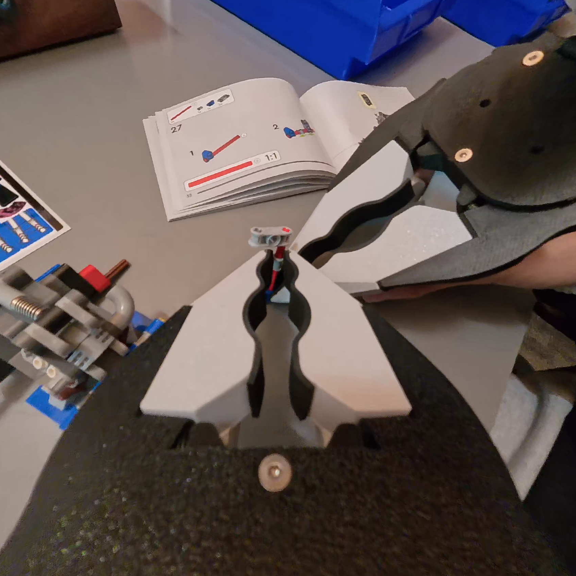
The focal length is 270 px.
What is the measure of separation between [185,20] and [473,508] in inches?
16.70

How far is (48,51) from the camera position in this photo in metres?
0.231

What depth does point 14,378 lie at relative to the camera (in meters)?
0.132

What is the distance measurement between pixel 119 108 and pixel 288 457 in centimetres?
28.1

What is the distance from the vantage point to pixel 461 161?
11.6cm

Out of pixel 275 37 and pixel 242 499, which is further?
pixel 275 37

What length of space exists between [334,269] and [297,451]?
3.82 inches

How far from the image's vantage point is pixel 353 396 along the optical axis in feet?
0.225

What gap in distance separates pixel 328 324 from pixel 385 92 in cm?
28.6

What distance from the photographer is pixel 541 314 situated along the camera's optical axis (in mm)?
216

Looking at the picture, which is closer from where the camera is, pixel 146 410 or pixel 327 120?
pixel 146 410

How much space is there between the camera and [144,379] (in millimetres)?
70

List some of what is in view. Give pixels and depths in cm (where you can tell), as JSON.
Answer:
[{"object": "red axle", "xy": [276, 257]}, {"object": "brown box", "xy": [20, 2], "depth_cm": 20.0}, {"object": "open instruction booklet", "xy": [244, 148], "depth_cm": 19.8}, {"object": "grey table", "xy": [109, 105], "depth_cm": 21.7}, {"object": "light grey connector", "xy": [270, 236], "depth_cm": 14.1}]

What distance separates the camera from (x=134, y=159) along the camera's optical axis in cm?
20.0

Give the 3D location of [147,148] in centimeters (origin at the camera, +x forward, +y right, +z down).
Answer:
(20.6, -10.9, -10.8)

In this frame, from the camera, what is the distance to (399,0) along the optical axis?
1.151 feet

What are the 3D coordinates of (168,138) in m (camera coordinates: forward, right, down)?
(0.208, -0.093, -0.116)
